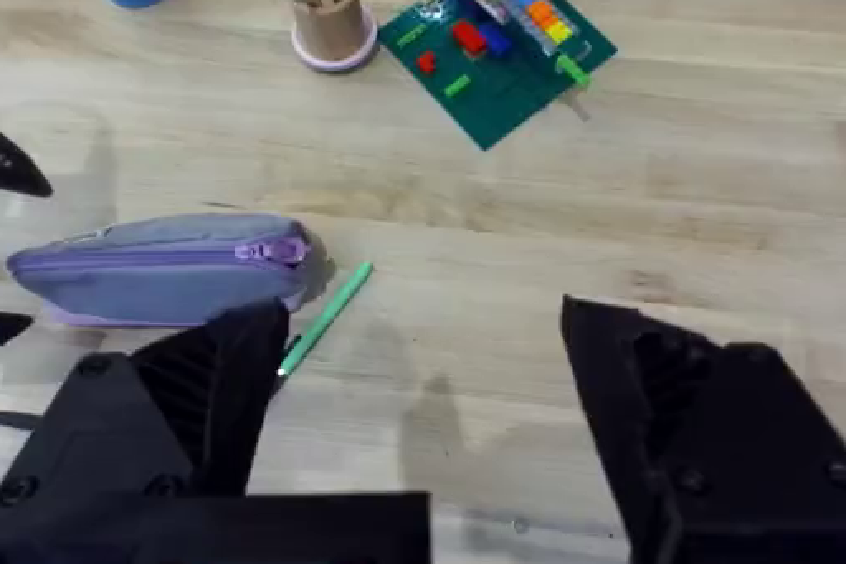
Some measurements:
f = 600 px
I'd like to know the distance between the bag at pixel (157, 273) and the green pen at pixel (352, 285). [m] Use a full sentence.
The 3D distance between the bag at pixel (157, 273) and the green pen at pixel (352, 285) comes to 0.147 metres.

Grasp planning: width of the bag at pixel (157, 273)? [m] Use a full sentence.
The bag at pixel (157, 273) is approximately 0.088 metres in width.

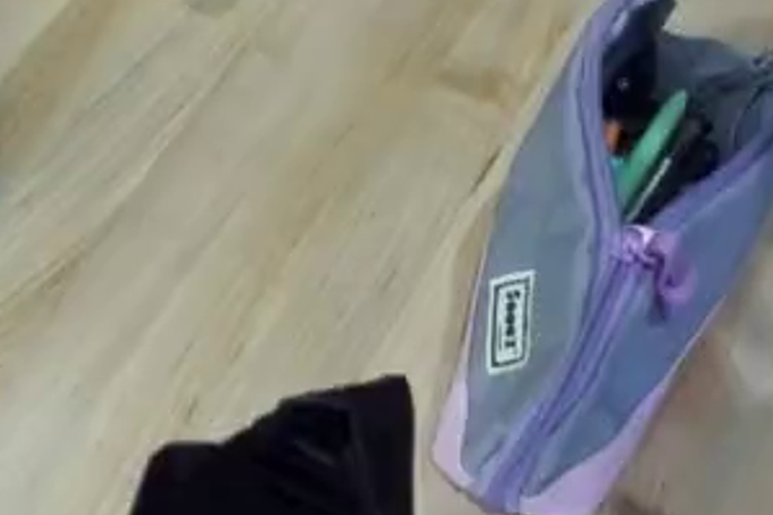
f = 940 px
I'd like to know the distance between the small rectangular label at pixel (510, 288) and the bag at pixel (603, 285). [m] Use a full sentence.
The 3D distance between the small rectangular label at pixel (510, 288) and the bag at pixel (603, 285) comes to 0.049 metres.

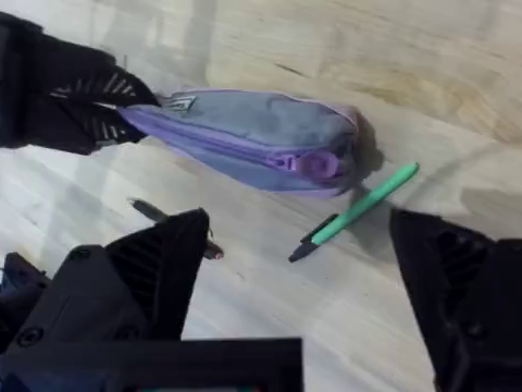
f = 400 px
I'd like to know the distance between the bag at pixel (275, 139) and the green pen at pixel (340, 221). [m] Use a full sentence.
The 3D distance between the bag at pixel (275, 139) and the green pen at pixel (340, 221) comes to 0.107 metres.

